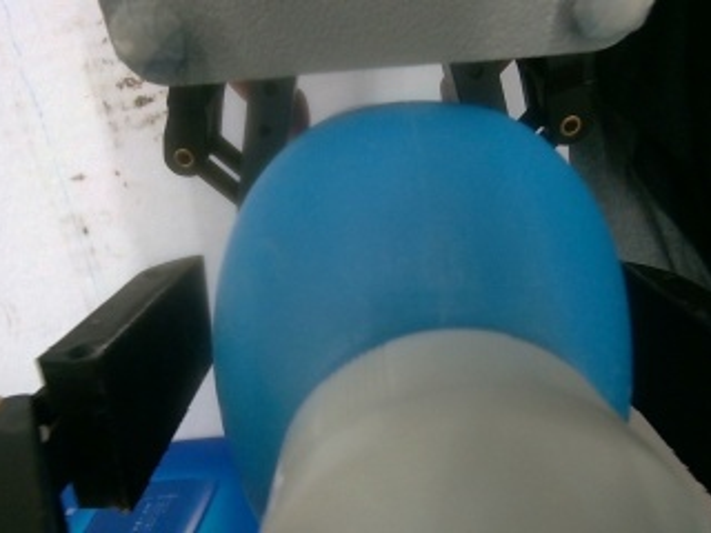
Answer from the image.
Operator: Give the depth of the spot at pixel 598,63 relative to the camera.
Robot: Measured from the camera, the spot at pixel 598,63 is 0.35 m away.
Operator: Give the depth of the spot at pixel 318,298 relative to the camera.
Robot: Measured from the camera, the spot at pixel 318,298 is 0.07 m away.
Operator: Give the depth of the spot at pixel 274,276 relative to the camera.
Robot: Measured from the camera, the spot at pixel 274,276 is 0.07 m away.
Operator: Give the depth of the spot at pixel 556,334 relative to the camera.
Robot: Measured from the camera, the spot at pixel 556,334 is 0.07 m away.
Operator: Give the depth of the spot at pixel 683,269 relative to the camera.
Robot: Measured from the camera, the spot at pixel 683,269 is 0.39 m away.
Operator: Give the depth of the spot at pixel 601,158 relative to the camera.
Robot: Measured from the camera, the spot at pixel 601,158 is 0.38 m away.
